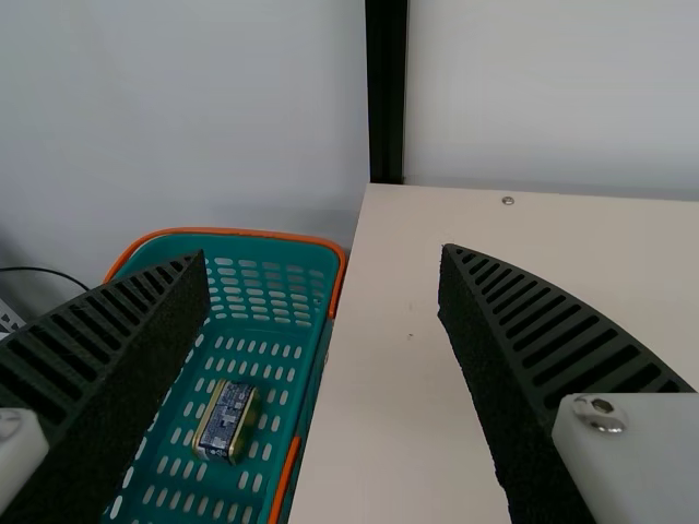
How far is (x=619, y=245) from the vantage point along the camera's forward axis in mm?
454

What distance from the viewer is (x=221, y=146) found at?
61.7cm

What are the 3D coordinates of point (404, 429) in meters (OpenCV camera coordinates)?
(0.043, 0.137, 0.334)

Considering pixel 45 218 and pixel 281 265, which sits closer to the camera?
pixel 281 265

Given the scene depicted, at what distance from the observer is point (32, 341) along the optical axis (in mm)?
86

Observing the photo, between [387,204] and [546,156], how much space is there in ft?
0.708

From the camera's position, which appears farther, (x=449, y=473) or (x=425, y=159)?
(x=425, y=159)

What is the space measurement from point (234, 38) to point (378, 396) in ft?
1.465

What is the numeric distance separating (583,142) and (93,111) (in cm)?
66.8

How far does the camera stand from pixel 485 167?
1.860 ft

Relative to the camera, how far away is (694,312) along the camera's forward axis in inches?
15.41

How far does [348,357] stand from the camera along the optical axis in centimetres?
38.0

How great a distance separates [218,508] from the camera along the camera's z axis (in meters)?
0.507

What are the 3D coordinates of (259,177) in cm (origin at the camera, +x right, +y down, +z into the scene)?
(-13.6, -11.7, 64.3)

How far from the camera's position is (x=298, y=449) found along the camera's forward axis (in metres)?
0.341

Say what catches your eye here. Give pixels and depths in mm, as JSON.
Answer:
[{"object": "can", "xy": [227, 419], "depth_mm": 523}]

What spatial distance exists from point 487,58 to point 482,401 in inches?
18.88

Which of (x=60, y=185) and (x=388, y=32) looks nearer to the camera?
(x=388, y=32)
